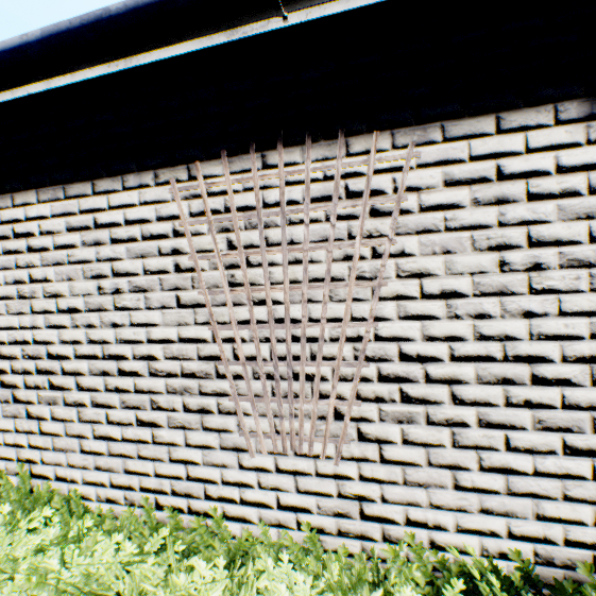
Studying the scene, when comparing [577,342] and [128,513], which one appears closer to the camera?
[577,342]

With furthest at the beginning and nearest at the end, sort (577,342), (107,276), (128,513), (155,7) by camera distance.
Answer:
(107,276), (128,513), (155,7), (577,342)

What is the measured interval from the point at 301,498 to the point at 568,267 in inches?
76.4

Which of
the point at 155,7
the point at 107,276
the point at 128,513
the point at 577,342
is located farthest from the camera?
the point at 107,276

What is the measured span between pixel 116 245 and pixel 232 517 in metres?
2.00

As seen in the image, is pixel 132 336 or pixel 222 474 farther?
pixel 132 336

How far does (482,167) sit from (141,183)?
6.84 feet

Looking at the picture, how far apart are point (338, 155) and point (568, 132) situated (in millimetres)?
1121

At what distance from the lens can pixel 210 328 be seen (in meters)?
2.18

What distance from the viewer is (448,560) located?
1.82 metres

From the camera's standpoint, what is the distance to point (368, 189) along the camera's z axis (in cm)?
191

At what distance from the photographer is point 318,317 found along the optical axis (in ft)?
6.60

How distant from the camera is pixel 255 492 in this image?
2.11 m

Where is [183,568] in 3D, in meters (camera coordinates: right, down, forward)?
(-0.63, 1.48, 1.79)

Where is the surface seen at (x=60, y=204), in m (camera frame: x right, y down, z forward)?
(-1.75, -0.68, 2.51)

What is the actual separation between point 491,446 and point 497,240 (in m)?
1.08

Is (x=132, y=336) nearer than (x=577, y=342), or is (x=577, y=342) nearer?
(x=577, y=342)

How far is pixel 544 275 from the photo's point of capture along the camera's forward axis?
172 cm

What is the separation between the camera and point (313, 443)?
2.02 metres

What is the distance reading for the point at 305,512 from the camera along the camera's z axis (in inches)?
80.0

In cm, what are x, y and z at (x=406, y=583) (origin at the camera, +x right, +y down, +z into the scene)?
(51, 135, 155)

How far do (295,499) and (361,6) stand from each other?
2.76 metres

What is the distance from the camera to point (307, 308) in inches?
79.9
